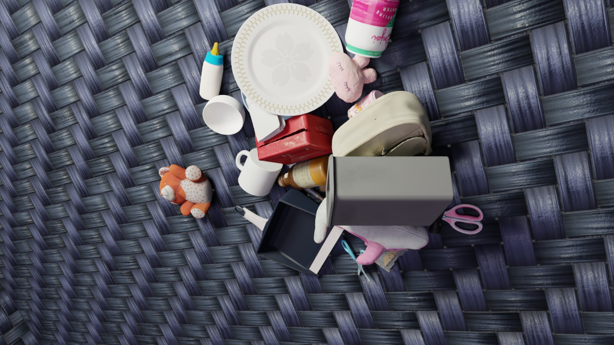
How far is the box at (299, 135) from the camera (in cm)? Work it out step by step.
Opposite edges: (257, 149), (333, 129)
Real size across the view ≈ 18.4 cm
Apparent size = sqrt((333 - 257)^2 + (149 - 129)^2) = 79 px
Focal length ≈ 440 px
Distance = focal length * real size / apparent size = 440 * 18.4 / 79 = 102.5 cm
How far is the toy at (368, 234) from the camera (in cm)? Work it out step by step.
Opposite edges: (316, 212), (427, 244)
Real size across the view ≈ 26.8 cm
Apparent size = sqrt((427 - 316)^2 + (244 - 212)^2) = 116 px
Distance = focal length * real size / apparent size = 440 * 26.8 / 116 = 101.7 cm
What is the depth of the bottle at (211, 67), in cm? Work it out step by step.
Opposite edges: (215, 42), (208, 100)
Real size across the view ≈ 14.7 cm
Apparent size = sqrt((215 - 208)^2 + (100 - 42)^2) = 58 px
Distance = focal length * real size / apparent size = 440 * 14.7 / 58 = 111.5 cm
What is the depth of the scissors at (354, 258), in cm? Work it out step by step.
Opposite edges: (345, 239), (368, 280)
Real size across the view ≈ 12.5 cm
Apparent size = sqrt((368 - 345)^2 + (280 - 239)^2) = 47 px
Distance = focal length * real size / apparent size = 440 * 12.5 / 47 = 117.0 cm
